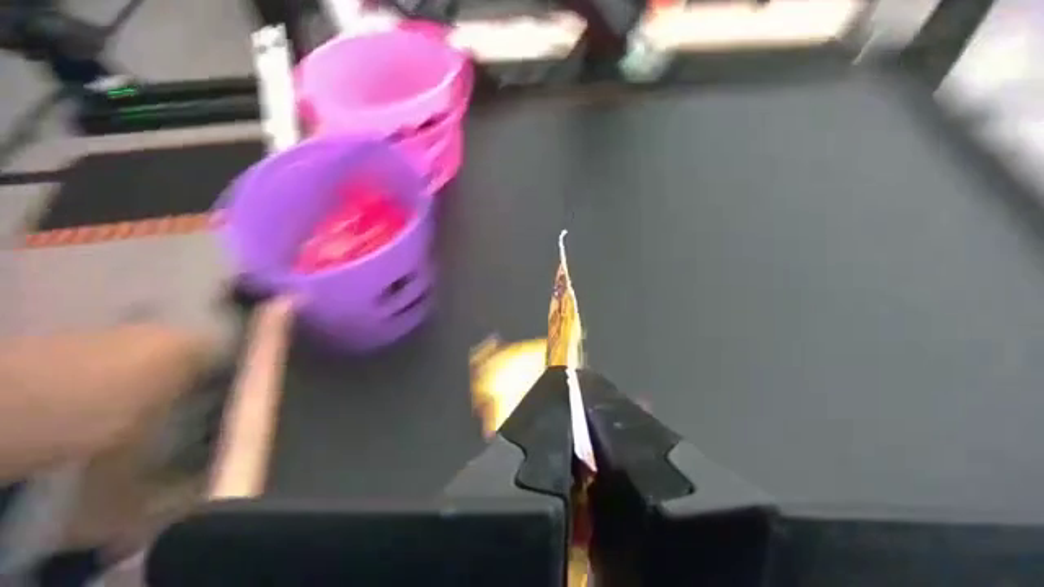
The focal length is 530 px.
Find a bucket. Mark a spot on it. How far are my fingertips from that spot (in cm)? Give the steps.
Where the fingertips would meet: at (578, 386), depth ≈ 10.9 cm
Bucket: at (364, 299), depth ≈ 36.4 cm
Ahead = object depth − fingertip depth = 36.4 − 10.9 = 25.5 cm
Right of the fingertips ≈ -12.3 cm
Down from the fingertips ≈ -1.7 cm
Distance = √(ahead² + right² + down²) = √(25.5² + (-12.3)² + (-1.7)²) = 28.4 cm
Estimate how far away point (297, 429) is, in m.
0.385
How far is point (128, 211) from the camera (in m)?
0.537
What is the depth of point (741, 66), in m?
0.655
